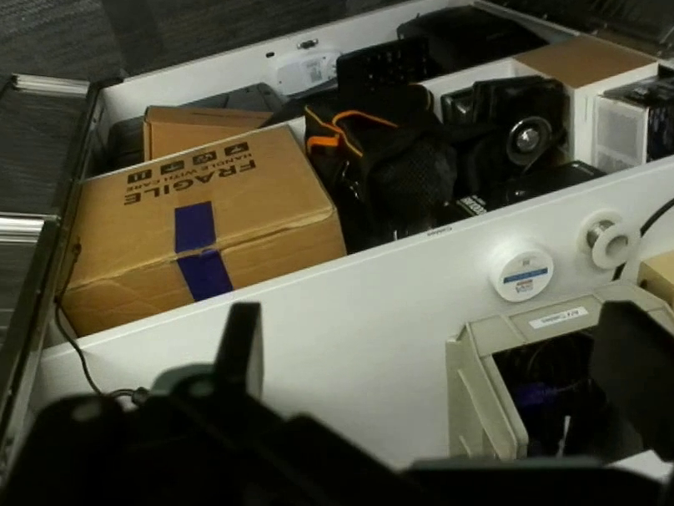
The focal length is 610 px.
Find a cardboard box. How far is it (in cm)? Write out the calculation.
Location: (210, 220)
Endpoints: (76, 261), (321, 186)
Apparent size = sqrt((321 - 76)^2 + (261 - 186)^2) = 256 px
True size: about 30.6 cm
Distance = focal length * true size / apparent size = 610 * 30.6 / 256 = 72.9 cm
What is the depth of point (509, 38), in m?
1.06
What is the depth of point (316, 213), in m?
0.70
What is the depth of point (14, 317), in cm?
57.5
